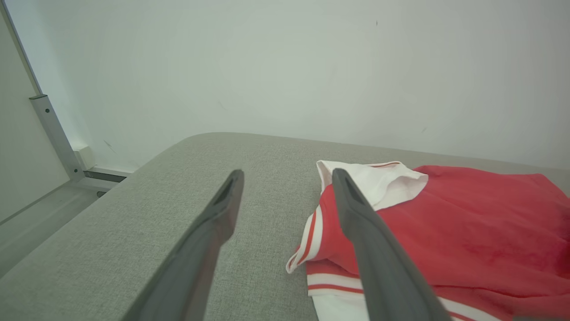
Between pixel (254, 57) and pixel (133, 126), the more distant from the lens is pixel (133, 126).
From the lens, pixel (42, 183) is about 666 mm away.
The z-distance from the camera to pixel (402, 262) is 62 mm.
The camera sees pixel (117, 277) at a depth of 204 mm.
The estimated depth of pixel (213, 117) from the camera is 677 mm.
